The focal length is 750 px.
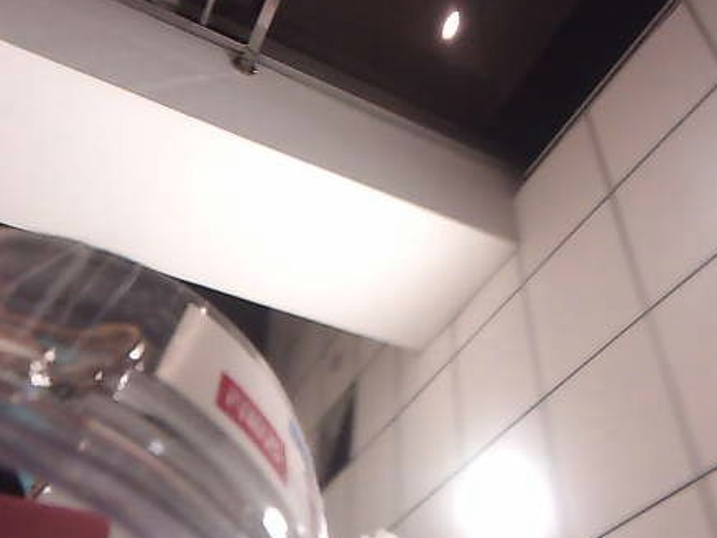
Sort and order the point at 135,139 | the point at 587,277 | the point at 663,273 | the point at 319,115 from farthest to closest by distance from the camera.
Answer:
the point at 319,115 → the point at 135,139 → the point at 587,277 → the point at 663,273

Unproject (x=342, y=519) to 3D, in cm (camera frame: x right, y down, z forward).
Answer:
(-8.4, 136.9, 411.4)

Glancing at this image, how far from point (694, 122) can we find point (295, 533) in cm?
269.4

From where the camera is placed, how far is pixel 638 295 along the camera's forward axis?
2.458m

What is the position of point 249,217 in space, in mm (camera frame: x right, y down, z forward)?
(-466, -218, 3230)

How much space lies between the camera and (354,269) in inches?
134.42

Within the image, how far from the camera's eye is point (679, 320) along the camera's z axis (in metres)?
2.246

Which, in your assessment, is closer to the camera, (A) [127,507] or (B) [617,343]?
(A) [127,507]

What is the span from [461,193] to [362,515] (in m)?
1.766

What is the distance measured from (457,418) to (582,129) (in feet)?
4.452

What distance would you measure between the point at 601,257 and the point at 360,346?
7.010ft

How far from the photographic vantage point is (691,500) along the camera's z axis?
2.012m

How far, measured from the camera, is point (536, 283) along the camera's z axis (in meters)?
3.036

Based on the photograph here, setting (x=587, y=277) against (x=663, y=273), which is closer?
(x=663, y=273)

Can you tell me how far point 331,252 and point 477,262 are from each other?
66.3cm

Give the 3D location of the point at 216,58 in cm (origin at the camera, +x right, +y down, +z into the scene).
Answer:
(-59.1, -87.8, 317.0)

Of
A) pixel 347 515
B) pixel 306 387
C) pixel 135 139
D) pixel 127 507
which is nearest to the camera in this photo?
pixel 127 507

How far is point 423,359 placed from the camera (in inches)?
147.88

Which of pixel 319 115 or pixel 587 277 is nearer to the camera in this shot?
pixel 587 277

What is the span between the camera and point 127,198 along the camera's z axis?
10.412 ft

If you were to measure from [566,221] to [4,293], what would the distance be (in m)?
3.009

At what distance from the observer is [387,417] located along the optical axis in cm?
394.3

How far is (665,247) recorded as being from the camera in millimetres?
2406
